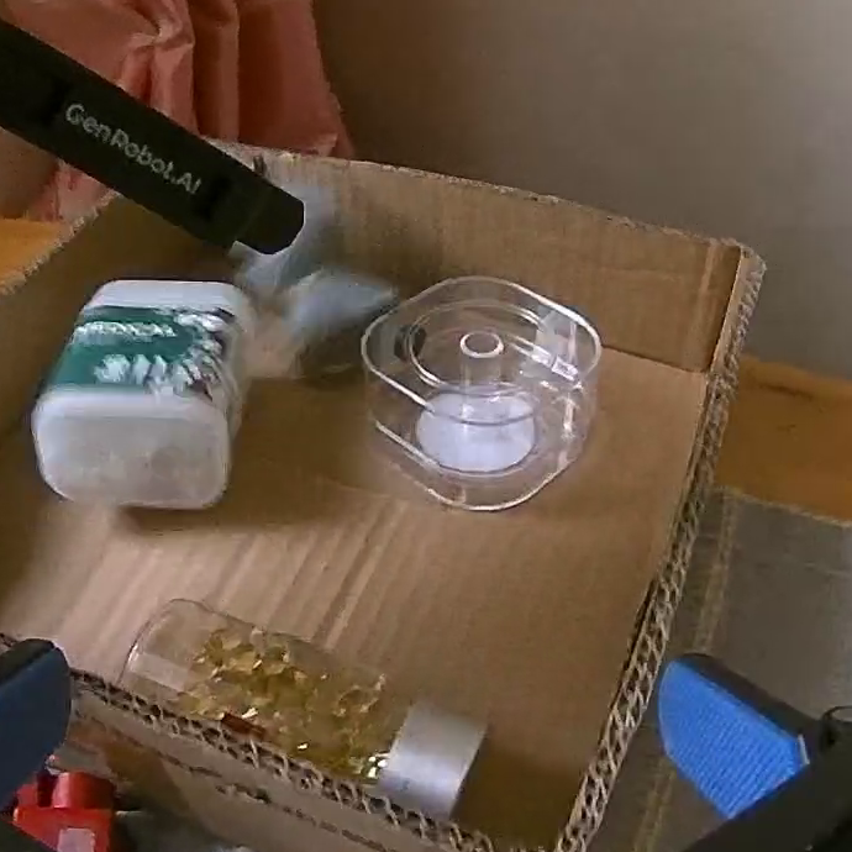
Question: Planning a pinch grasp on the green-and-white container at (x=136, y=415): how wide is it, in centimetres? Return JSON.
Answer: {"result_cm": 6.6}

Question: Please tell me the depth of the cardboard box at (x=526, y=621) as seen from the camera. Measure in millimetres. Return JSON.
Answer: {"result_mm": 277}

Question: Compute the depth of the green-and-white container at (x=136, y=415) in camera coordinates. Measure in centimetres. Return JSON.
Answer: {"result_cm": 28.9}

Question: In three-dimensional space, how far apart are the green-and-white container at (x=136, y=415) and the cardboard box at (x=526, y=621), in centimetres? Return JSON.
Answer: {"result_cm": 13.9}

